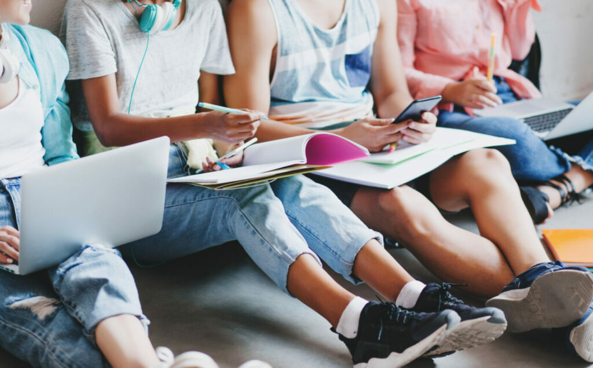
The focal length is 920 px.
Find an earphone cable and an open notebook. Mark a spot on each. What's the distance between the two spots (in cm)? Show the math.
Earphone cable: at (138, 74), depth ≈ 234.9 cm
Open notebook: at (281, 161), depth ≈ 211.7 cm
Difference in the image plane ≈ 43.2 cm
Depth difference = 234.9 − 211.7 = 23.2 cm
Distance = √(difference in the image plane² + depth difference²) = √(43.2² + 23.2²) = 49.0 cm
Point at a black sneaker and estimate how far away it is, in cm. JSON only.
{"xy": [396, 335], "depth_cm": 189.3}
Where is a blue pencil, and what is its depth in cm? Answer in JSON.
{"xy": [222, 108], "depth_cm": 206.7}
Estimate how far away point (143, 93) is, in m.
2.379
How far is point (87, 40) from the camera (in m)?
2.225
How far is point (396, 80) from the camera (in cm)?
279.3
